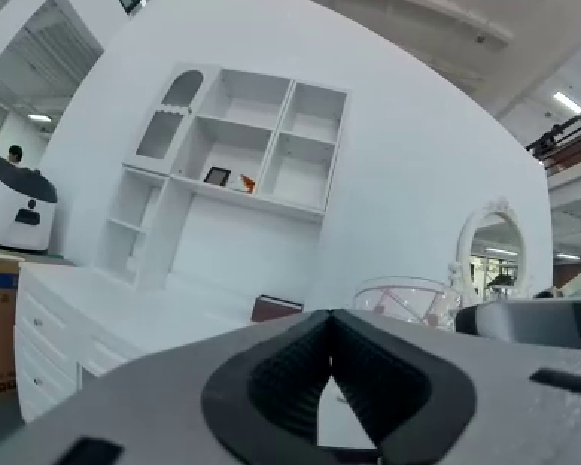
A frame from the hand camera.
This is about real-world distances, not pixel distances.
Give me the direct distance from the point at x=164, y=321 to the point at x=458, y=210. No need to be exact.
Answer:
Roughly 1.73m.
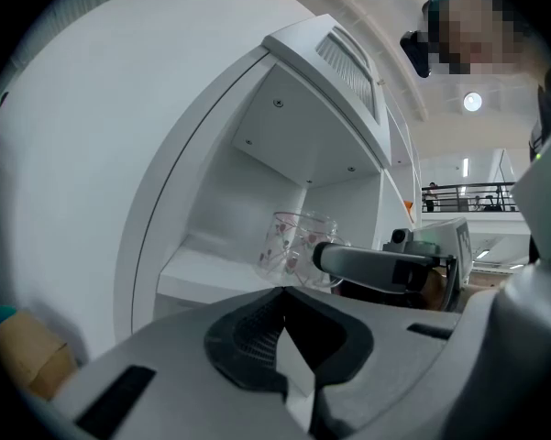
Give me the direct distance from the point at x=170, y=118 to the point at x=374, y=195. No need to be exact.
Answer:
Roughly 0.45m.
